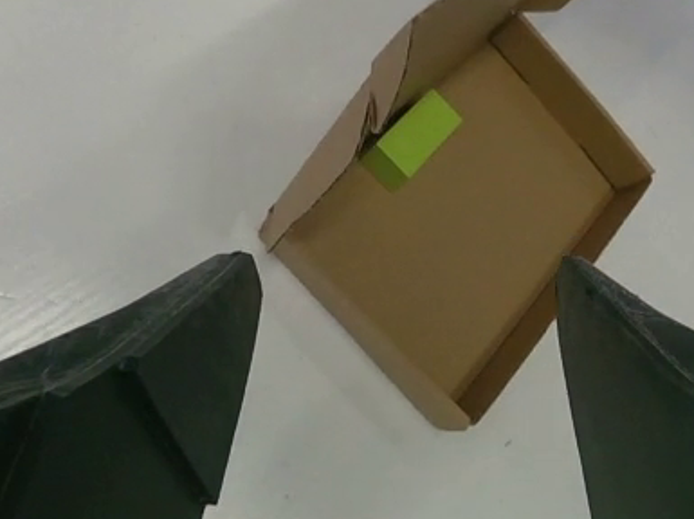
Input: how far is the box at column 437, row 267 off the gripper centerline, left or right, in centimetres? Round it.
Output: Should be 1 cm right.
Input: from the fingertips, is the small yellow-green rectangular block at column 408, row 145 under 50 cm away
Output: yes
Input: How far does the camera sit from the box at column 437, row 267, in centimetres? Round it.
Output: I'd estimate 38 cm.
